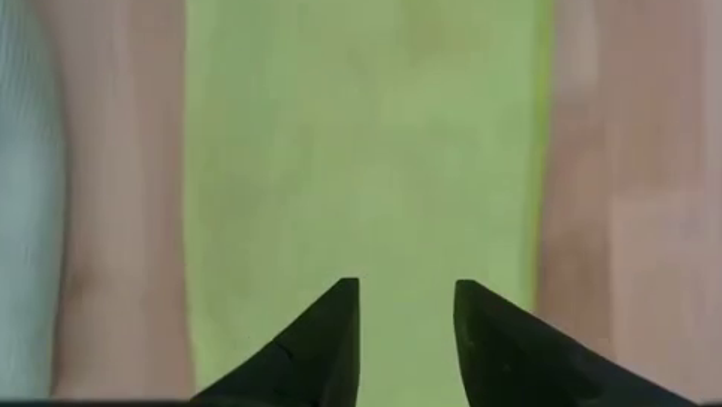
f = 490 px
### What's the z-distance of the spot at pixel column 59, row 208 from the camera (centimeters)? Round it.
Roughly 19 centimeters.

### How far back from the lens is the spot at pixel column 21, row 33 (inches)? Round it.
Roughly 7 inches from the viewpoint.

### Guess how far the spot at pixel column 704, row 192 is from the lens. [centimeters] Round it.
21 centimeters or so.

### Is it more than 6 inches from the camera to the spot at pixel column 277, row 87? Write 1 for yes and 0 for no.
1

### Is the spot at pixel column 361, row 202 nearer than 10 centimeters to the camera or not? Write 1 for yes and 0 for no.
0

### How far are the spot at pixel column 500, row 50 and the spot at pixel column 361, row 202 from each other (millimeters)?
85 millimeters

